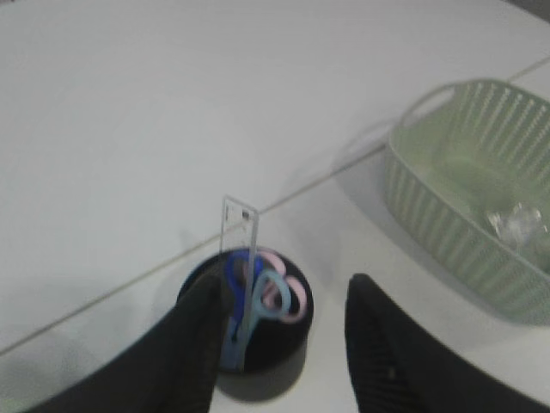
The arm's lateral step to align the jaws with the ruler at pixel x=238, y=258 is 2.6 cm left.
Counting only the direction the gripper points, the ruler at pixel x=238, y=258 is ahead of the jaw tips by 12.6 cm.
